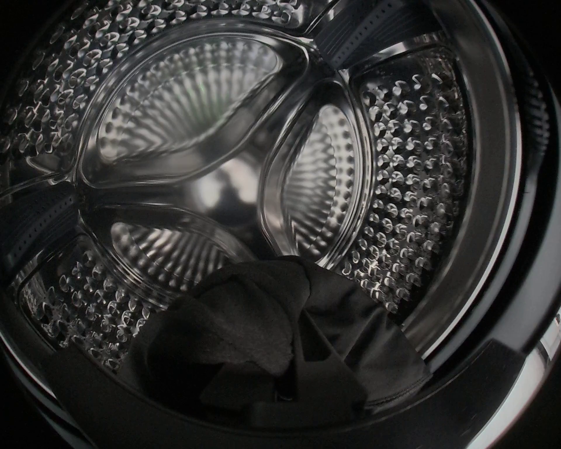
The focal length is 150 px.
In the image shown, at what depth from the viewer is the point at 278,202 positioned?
0.202 m

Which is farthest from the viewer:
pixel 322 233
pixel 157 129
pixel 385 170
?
pixel 322 233

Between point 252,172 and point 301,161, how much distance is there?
7.2cm

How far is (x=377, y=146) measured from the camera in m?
0.210

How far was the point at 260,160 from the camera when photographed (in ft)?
0.574

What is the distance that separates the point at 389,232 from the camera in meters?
0.220

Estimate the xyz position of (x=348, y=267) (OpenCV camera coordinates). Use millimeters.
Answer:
(133, 83, 275)

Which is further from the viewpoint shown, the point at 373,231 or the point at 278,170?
the point at 373,231

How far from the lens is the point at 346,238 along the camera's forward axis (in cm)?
29.1

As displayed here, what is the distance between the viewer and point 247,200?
0.189 metres

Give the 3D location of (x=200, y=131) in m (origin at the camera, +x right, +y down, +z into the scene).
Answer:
(-0.090, -0.107, 0.143)

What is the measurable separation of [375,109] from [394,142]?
0.194 ft

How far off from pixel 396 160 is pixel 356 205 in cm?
11.4

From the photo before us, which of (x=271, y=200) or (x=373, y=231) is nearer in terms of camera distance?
(x=271, y=200)

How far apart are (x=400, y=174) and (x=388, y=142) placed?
2.13 inches

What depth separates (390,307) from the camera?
7.19 inches

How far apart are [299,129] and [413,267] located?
0.834 ft

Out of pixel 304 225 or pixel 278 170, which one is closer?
pixel 278 170

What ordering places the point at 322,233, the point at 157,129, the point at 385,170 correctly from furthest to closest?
1. the point at 322,233
2. the point at 385,170
3. the point at 157,129

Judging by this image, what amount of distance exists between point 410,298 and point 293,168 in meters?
0.246

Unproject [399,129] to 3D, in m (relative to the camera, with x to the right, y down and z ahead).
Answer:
(0.171, -0.138, 0.159)

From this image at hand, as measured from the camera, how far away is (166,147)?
13.9 centimetres

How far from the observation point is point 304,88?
166 millimetres
